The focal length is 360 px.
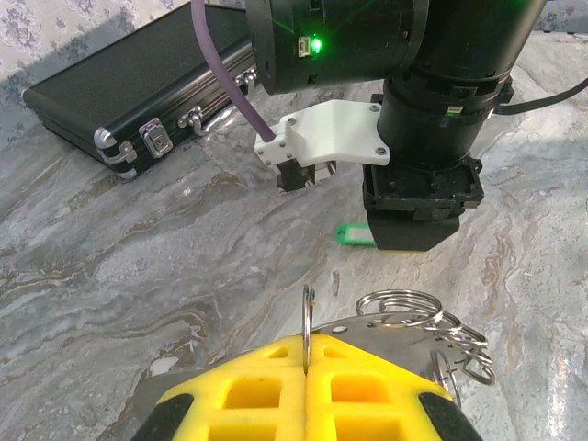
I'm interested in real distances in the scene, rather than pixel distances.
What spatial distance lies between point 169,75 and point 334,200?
244mm

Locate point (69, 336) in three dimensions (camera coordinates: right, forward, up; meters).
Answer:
(-0.190, 0.296, -0.096)

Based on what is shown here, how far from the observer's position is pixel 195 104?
42.0 cm

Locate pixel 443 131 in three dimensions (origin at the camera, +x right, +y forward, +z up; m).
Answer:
(0.074, 0.183, 0.045)

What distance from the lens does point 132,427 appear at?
24.6cm

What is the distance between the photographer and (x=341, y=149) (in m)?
0.205

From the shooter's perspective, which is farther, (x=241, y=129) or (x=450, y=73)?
(x=241, y=129)

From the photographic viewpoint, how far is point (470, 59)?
15.2 cm

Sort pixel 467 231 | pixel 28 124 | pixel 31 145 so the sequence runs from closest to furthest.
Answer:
1. pixel 467 231
2. pixel 31 145
3. pixel 28 124

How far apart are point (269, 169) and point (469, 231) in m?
0.207

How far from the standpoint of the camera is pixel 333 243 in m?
0.320

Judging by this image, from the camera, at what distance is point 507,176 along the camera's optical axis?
34.1 cm

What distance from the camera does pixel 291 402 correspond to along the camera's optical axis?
0.061 meters

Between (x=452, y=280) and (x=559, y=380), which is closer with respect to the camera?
(x=559, y=380)

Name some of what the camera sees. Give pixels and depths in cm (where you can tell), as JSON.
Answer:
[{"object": "keyring", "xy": [306, 317]}, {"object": "green key", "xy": [353, 235], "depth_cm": 31.7}]

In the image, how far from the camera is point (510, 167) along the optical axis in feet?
1.142

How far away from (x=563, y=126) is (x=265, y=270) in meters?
0.344

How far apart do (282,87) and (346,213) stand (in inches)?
8.19
